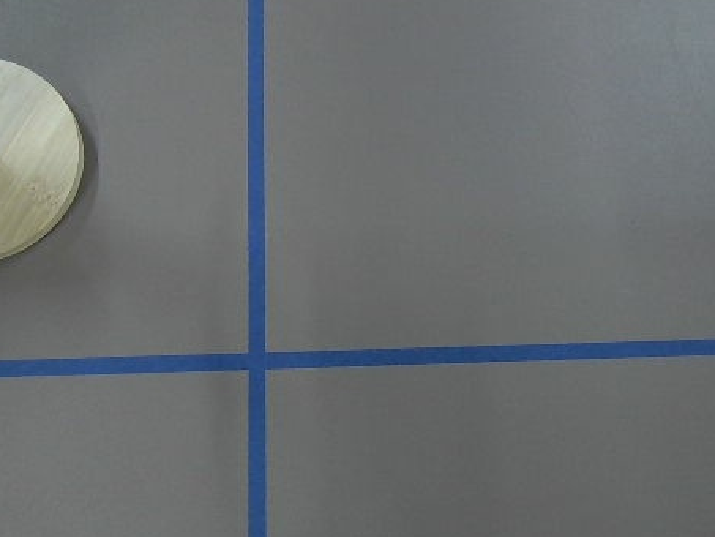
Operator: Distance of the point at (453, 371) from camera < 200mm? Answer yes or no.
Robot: no
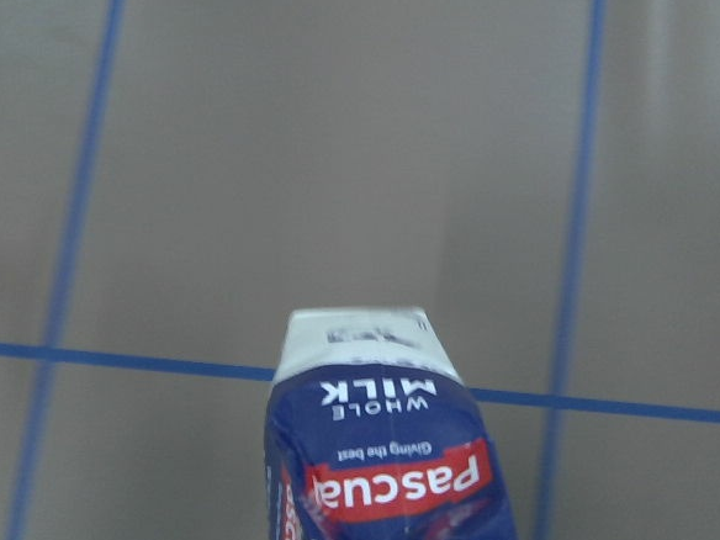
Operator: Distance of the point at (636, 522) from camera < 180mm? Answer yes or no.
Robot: no
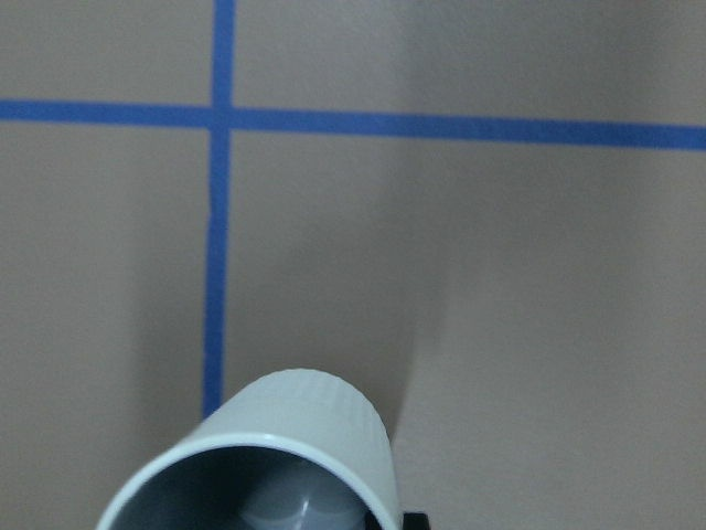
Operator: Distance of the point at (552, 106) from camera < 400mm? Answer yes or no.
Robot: yes
